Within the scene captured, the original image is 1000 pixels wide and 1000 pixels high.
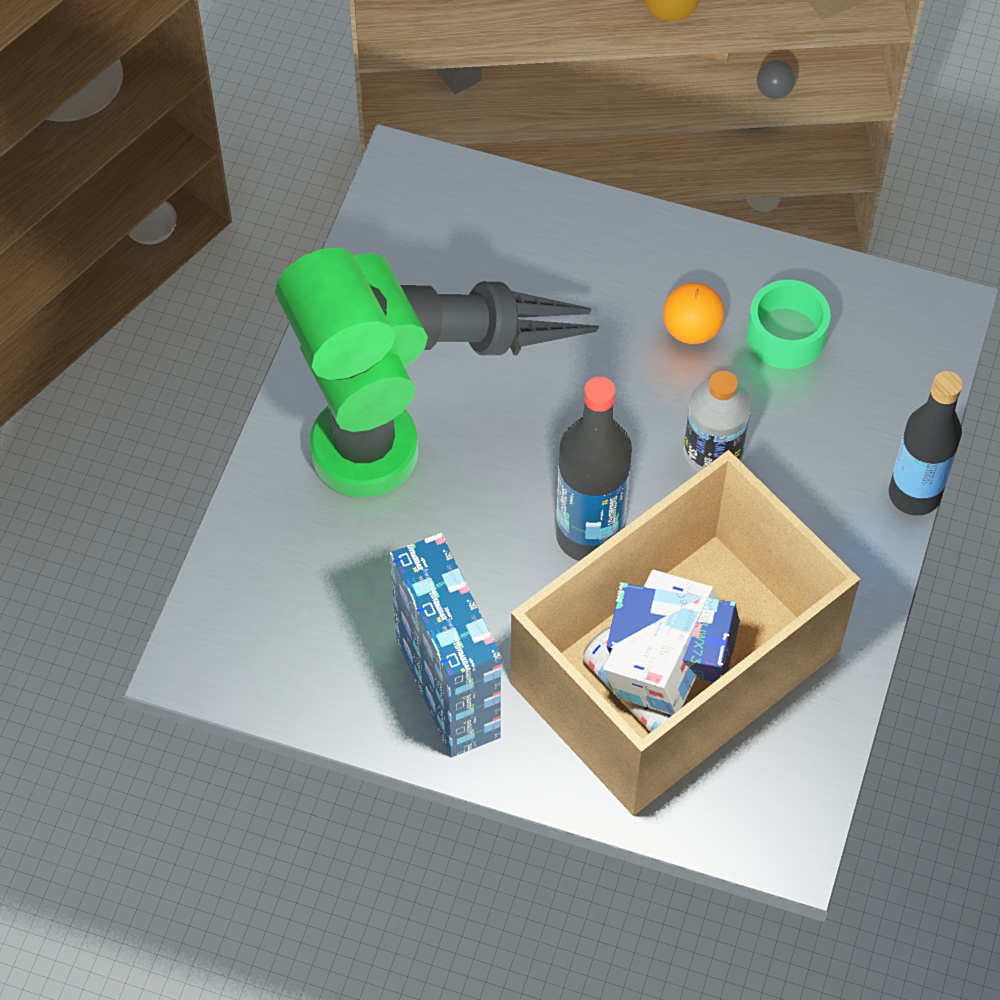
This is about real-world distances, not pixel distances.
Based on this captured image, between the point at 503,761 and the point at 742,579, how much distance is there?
34.1 cm

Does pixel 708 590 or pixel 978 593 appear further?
pixel 978 593

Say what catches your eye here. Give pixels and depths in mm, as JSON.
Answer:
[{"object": "box", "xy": [446, 644], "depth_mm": 2474}]

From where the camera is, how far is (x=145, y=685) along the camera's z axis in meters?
2.673

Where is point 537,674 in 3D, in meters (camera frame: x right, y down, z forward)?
(0.039, 0.181, 2.578)

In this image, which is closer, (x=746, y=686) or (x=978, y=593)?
(x=746, y=686)

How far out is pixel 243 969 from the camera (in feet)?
10.944

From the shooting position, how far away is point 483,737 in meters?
2.622

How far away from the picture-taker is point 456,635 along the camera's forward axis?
2479 millimetres

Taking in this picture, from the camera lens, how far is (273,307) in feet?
12.668

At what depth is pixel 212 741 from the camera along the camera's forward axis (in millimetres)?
3500

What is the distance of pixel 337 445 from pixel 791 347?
0.532 m

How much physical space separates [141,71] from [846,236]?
113.2cm

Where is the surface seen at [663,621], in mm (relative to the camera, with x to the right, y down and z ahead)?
(169, 126, 2567)

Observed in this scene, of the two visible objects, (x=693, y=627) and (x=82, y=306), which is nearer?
(x=693, y=627)

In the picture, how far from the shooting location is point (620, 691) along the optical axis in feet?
8.492

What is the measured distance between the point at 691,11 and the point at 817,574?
112.6 cm

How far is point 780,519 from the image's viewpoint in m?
2.597
